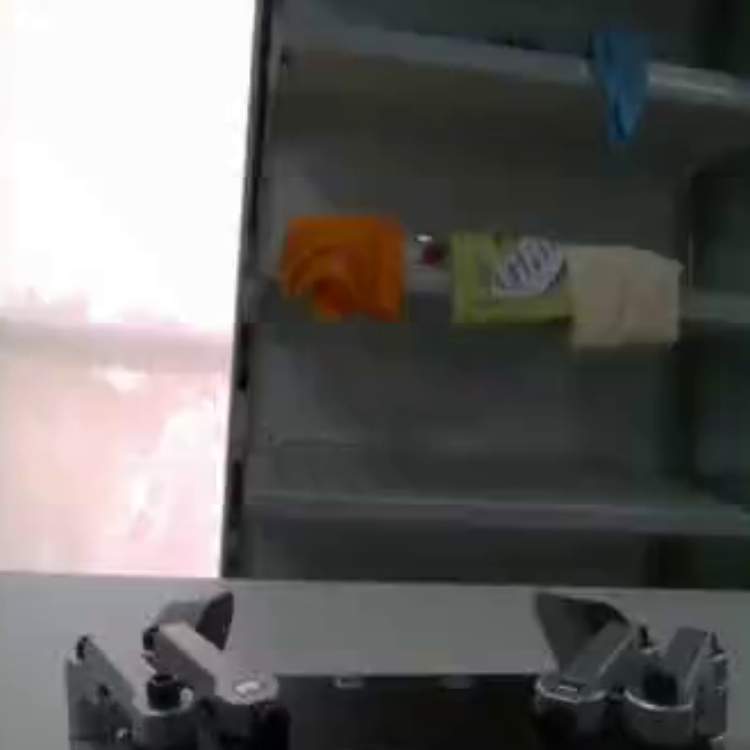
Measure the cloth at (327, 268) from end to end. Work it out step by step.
Physical span ≈ 18.0 cm
Endpoints: (282, 268), (403, 268)
Apparent span = 403 − 282 = 121 px
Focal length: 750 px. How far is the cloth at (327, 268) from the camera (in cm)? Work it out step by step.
Distance = focal length × physical span ÷ apparent span = 750 × 18.0 ÷ 121 = 111.6 cm
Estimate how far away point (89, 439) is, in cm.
168.7
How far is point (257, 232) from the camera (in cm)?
104.1
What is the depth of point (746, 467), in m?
1.394
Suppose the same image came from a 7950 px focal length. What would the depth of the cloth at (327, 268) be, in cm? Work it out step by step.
Distance = focal length × physical span ÷ apparent span = 7950 × 18.0 ÷ 121 = 1182.6 cm
